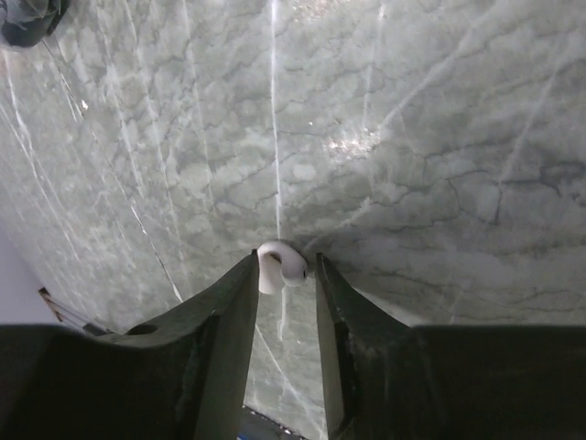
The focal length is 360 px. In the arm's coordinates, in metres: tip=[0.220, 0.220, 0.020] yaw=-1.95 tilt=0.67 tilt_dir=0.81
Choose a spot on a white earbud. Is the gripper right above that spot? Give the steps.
White earbud: pixel (281, 265)
Spot straight below the gripper: (295, 255)
Error right in the picture: about -0.007 m
Error up in the picture: about -0.008 m
Picture right, in the arm's axes = (cos(yaw), sin(yaw)) = (cos(-1.95), sin(-1.95)) = (-0.370, -0.929)
Picture up, in the arm's axes = (-sin(yaw), cos(yaw)) = (0.929, -0.370)
Move = error right * picture right + error up * picture up = -0.007 * (-0.370, -0.929) + (-0.008) * (0.929, -0.370) = (-0.005, 0.009) m
Target = tip + move = (0.220, 0.220) + (-0.005, 0.009) = (0.215, 0.229) m
Length of the move = sqrt((-0.005)^2 + 0.009^2) = 0.010 m
Lined up (within 0.02 m)? 0.010 < 0.02, so yes
